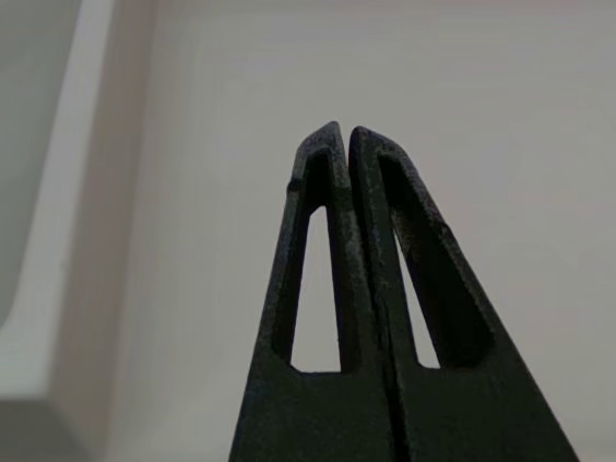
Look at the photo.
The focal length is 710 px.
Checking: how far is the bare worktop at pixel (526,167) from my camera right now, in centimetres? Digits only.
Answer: 31.7
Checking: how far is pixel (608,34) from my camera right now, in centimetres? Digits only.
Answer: 36.4
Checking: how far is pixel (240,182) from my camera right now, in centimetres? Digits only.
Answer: 31.2
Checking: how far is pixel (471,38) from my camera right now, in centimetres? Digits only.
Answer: 36.2
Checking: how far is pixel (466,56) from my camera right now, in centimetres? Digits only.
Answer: 35.5
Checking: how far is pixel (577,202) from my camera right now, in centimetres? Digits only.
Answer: 30.6
